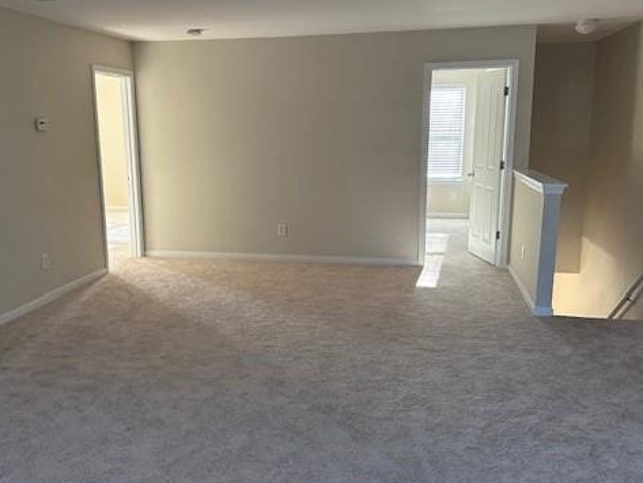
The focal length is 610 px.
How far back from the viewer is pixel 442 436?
288 centimetres

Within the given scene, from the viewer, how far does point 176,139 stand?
6.43 m

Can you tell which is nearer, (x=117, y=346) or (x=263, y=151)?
(x=117, y=346)

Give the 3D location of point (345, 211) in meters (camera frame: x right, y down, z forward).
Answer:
(0.25, -0.31, 6.30)

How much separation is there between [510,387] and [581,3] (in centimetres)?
293

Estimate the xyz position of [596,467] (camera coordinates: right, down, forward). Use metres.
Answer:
(1.15, 0.95, 2.64)

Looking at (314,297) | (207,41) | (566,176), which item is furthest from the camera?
(566,176)

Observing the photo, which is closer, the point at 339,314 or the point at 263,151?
the point at 339,314

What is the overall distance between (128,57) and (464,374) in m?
4.71

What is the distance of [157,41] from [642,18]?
14.9 ft

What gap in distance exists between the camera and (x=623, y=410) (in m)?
3.15

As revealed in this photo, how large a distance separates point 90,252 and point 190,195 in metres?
1.34

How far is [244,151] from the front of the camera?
6.34m

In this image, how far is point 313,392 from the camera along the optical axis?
331 cm

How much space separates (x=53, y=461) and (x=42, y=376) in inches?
40.4

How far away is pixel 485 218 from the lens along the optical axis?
6.44 metres

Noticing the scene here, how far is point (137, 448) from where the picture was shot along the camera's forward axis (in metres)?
2.71

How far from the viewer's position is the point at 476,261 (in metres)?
6.40

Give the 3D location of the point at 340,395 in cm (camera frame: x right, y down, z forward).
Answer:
(10, 83, 329)

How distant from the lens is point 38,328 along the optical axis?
4.28m

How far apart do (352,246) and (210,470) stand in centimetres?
400

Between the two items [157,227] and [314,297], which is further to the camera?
[157,227]

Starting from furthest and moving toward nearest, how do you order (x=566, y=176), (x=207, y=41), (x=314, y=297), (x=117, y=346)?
(x=566, y=176) → (x=207, y=41) → (x=314, y=297) → (x=117, y=346)
